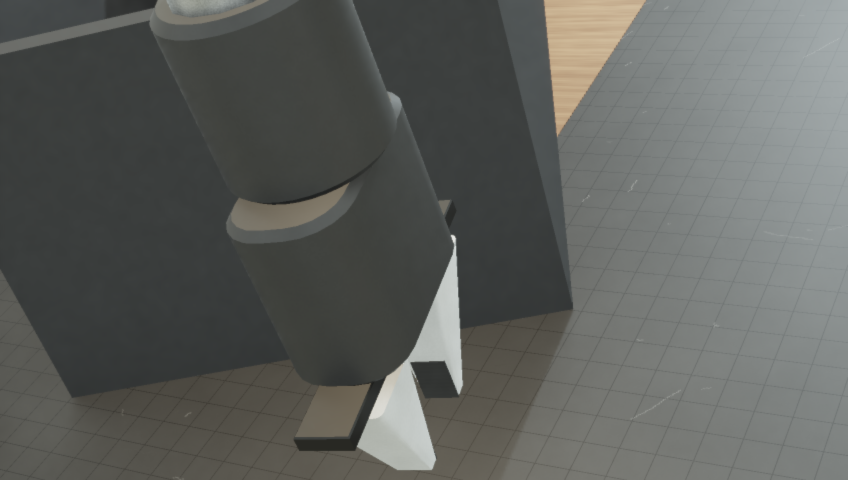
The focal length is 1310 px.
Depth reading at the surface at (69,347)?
about 75.1 centimeters

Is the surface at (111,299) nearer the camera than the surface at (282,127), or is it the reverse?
the surface at (282,127)

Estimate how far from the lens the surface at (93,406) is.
about 76.3 centimeters

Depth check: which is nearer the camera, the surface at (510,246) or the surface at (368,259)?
the surface at (368,259)

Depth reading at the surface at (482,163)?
about 66.8 centimeters

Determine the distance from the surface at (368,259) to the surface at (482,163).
about 29.6 centimeters

